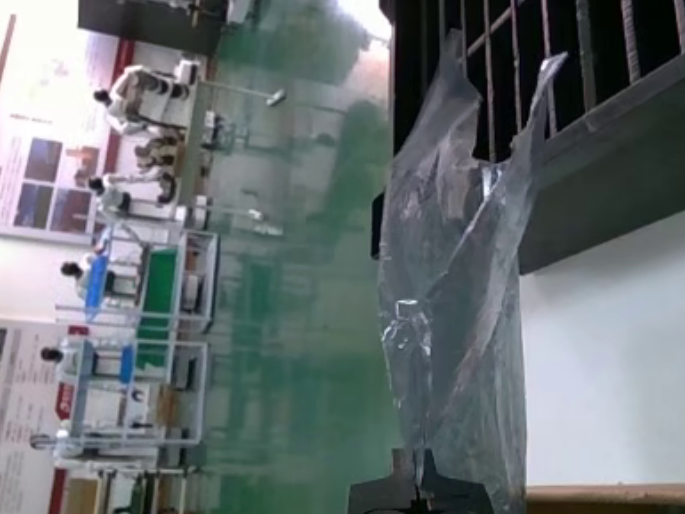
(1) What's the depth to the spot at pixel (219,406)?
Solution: 5.95 m
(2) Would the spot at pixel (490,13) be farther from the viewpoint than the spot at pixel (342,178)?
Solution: nope
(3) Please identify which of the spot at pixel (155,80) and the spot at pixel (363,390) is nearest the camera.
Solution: the spot at pixel (363,390)
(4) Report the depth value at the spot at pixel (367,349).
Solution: 3.13 m
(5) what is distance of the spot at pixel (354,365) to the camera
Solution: 3.25 m
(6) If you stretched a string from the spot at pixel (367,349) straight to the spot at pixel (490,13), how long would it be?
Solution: 2.61 m
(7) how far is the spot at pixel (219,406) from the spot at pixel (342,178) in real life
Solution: 2.91 m
